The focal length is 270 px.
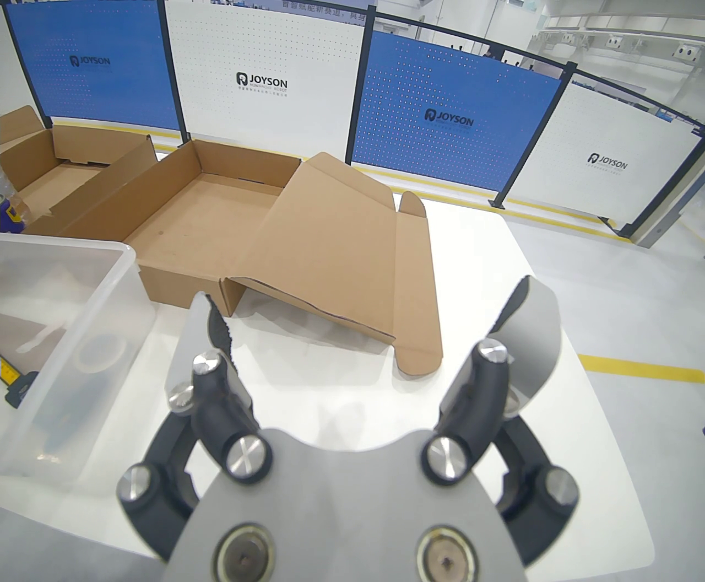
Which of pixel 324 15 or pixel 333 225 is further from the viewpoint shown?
pixel 324 15

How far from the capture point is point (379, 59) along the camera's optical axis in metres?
1.817

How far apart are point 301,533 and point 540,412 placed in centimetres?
35.2

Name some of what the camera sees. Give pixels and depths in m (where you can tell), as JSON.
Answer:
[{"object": "tape roll", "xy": [99, 353], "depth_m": 0.208}, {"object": "bin", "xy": [72, 308]}, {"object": "caliper", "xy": [12, 380]}]

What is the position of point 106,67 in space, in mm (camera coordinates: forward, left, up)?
(1925, 2009, 1739)

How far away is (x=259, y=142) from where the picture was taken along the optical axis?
231.1cm

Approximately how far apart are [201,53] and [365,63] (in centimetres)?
124.5

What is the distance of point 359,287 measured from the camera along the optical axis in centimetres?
33.7

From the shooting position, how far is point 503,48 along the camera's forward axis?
1.718 metres

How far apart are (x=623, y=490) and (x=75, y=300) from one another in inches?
25.59

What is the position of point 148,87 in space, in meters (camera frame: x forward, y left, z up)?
(2.034, 1.686, 1.595)

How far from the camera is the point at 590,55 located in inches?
92.45

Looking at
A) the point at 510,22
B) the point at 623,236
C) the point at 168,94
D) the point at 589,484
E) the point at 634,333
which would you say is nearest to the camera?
the point at 589,484

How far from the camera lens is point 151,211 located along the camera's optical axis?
0.412m

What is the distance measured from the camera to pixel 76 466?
19.1 centimetres

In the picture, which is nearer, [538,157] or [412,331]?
[412,331]

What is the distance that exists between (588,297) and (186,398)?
2.242m

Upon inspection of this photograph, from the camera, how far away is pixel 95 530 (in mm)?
172
